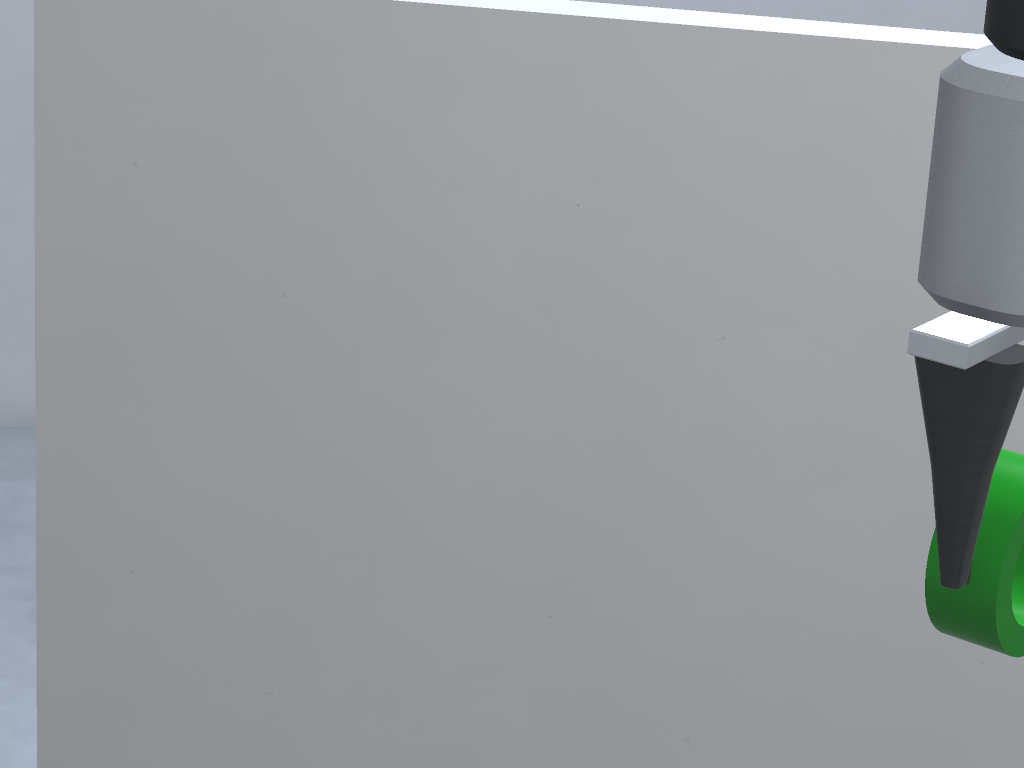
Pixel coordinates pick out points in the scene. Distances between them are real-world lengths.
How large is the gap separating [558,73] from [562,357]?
86mm

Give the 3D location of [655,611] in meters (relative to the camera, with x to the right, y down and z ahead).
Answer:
(0.044, 0.070, 0.833)

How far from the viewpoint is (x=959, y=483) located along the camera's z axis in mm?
623

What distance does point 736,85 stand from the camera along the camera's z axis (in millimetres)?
776

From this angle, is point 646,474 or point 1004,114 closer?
point 1004,114

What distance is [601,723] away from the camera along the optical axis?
2.784 ft

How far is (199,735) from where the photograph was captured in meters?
0.869

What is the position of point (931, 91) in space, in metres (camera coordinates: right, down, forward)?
(0.118, -0.083, 0.769)

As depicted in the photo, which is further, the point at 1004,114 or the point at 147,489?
the point at 147,489

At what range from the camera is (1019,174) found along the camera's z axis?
0.595 m

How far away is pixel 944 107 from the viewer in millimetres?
605

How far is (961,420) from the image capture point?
0.616 m

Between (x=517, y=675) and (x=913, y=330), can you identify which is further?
(x=517, y=675)

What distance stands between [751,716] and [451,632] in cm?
9.6

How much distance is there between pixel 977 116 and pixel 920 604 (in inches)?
10.14

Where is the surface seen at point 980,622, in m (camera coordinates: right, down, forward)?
(0.111, 0.057, 0.646)

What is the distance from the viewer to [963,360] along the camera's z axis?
599 millimetres

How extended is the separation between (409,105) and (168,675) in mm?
204

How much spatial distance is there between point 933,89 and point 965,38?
0.019 meters

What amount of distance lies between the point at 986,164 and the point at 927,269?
3.1 cm

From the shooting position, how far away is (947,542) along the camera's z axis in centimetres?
63.2
